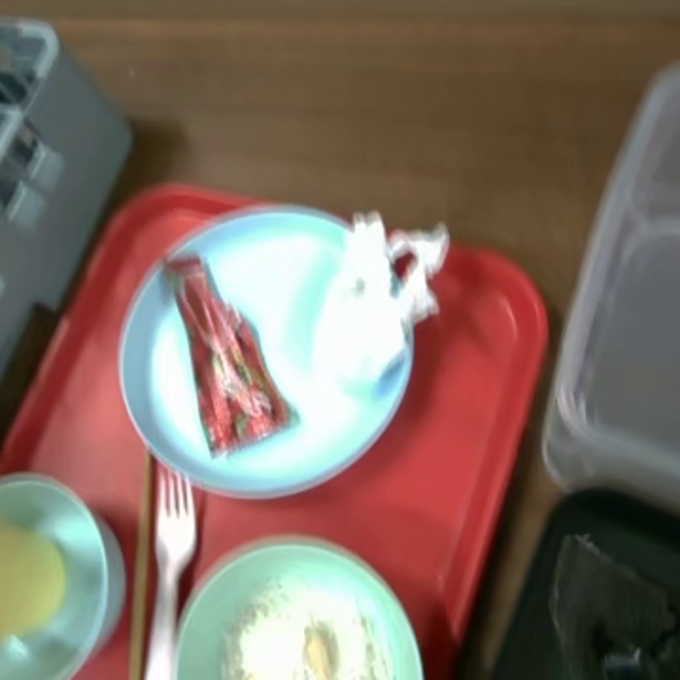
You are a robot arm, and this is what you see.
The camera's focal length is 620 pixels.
Q: Reading the picture upward from its lower edge, which comes last, the yellow cup or the red wrapper?
A: the red wrapper
Q: To set a sponge in the same half of the image as the yellow cup, should the robot put it in the right or left half?
A: left
Q: If the red wrapper were slid straight toward the yellow cup, would it move right or left across the image?
A: left
